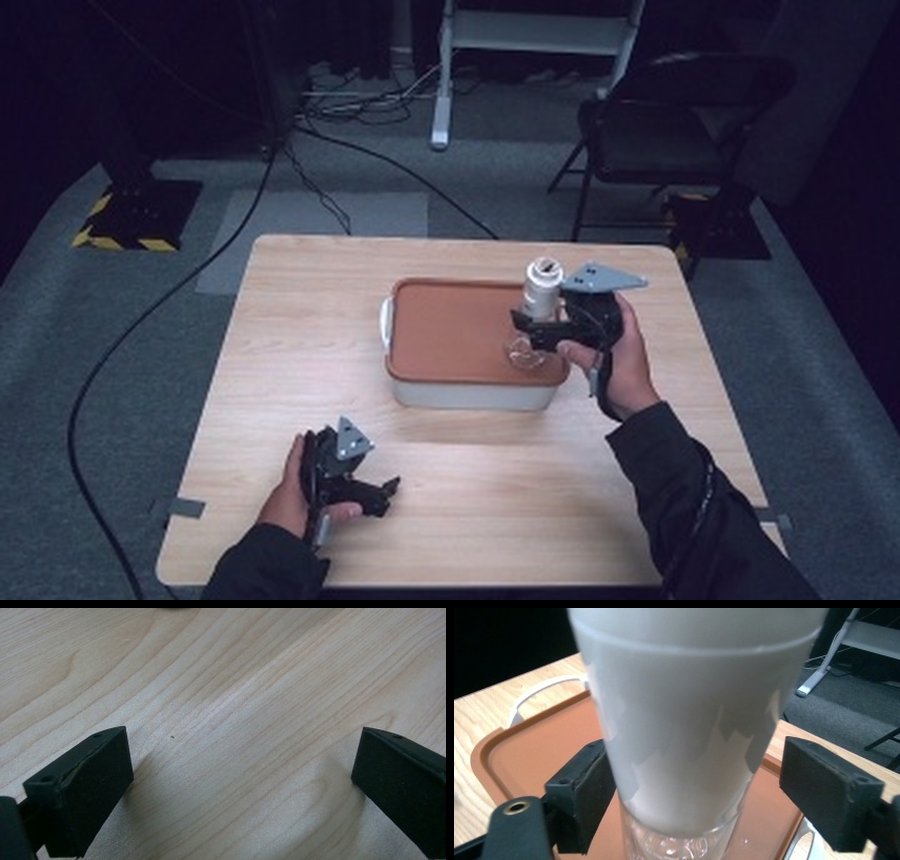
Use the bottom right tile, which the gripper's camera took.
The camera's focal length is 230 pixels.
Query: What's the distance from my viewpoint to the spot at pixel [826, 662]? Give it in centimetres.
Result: 162.4 cm.
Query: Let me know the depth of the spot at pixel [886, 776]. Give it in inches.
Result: 12.6 in.
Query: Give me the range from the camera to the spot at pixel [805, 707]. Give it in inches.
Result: 55.6 in.
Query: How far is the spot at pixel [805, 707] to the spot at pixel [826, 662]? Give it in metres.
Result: 0.489 m.
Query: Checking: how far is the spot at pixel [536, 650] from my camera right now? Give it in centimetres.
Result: 88.7 cm.
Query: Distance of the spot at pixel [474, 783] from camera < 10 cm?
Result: No.
